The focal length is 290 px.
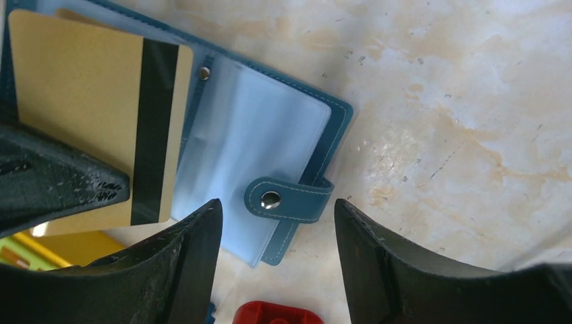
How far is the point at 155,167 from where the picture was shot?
131 mm

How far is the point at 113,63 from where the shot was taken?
0.349 ft

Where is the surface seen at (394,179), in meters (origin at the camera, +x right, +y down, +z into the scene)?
(0.059, 0.009, 0.160)

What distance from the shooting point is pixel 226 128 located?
15.1cm

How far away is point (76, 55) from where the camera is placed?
0.328 feet

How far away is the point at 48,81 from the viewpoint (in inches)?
3.90

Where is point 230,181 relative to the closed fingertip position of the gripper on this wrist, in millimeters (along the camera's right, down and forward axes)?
(-26, -11, 7)

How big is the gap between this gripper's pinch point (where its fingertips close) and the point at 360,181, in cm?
4.8

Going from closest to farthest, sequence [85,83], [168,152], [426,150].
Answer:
[85,83], [168,152], [426,150]

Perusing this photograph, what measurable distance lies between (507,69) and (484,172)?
52 mm

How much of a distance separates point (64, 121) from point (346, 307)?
0.181 m

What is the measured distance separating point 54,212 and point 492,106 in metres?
0.199

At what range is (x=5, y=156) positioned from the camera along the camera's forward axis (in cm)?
9.3

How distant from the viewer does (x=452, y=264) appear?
7.3 centimetres

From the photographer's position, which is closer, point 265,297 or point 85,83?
point 85,83

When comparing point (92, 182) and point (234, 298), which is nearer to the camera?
point (92, 182)

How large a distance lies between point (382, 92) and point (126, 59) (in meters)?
0.116

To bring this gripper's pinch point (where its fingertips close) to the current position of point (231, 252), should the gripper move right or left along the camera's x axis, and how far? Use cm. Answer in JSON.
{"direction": "left", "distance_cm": 2.7}

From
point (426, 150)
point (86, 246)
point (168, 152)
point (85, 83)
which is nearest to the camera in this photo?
point (85, 83)

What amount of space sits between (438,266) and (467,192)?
109 millimetres

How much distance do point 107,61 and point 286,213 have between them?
0.098m

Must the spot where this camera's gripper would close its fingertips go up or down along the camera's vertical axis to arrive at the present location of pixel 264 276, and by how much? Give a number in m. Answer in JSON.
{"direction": "down", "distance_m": 0.052}

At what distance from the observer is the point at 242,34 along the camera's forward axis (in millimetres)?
146

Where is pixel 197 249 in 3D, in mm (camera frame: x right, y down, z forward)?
(-31, 30, 101)

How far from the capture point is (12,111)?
9.9 cm

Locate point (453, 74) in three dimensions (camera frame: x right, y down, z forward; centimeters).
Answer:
(8.2, -4.4, 14.2)

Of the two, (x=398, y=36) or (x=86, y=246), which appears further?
(x=86, y=246)
